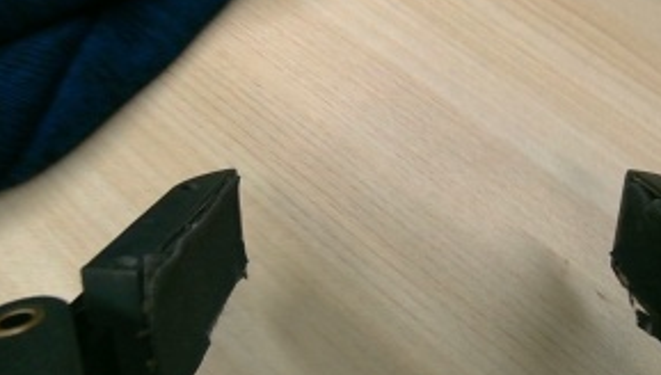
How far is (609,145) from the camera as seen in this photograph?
0.404 ft

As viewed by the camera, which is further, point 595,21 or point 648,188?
point 595,21

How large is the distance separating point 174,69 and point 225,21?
21mm

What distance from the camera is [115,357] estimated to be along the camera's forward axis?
0.07 meters

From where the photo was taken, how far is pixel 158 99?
0.14m

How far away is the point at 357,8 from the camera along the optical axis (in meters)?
0.15

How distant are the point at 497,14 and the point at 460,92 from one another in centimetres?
3.0

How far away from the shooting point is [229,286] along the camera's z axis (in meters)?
0.09

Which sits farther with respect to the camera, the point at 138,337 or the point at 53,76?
the point at 53,76

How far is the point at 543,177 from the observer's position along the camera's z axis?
0.400ft

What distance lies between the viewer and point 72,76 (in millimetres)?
135

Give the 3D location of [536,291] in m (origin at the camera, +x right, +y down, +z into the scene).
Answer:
(0.048, 0.024, 0.112)

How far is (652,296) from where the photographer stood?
7.5cm

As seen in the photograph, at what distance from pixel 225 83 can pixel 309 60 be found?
0.02 metres

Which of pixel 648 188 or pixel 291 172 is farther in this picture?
pixel 291 172

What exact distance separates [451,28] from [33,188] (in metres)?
0.12

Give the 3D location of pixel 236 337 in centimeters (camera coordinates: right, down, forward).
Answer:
(-2.1, 3.4, 11.6)

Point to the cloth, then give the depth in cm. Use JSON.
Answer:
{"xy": [49, 19], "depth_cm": 13.6}
